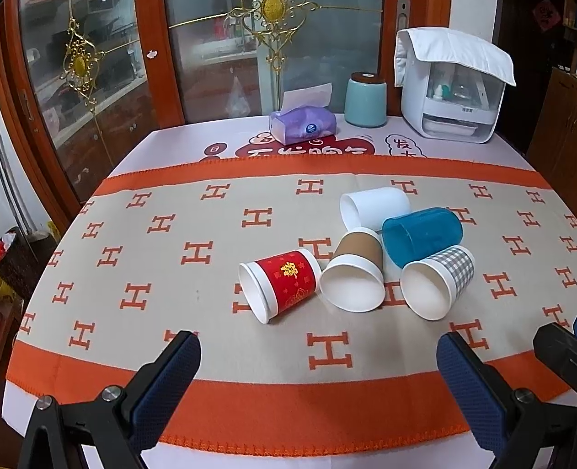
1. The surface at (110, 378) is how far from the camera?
Looks like 0.263 m.
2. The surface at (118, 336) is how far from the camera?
Looks like 0.305 m.
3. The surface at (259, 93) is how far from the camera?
Looks like 0.772 m.
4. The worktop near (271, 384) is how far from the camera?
Looks like 0.260 m.
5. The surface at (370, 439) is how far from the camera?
Looks like 0.208 m.
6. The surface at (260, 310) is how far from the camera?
Looks like 0.311 m.
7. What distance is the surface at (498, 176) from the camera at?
About 0.509 m from the camera.
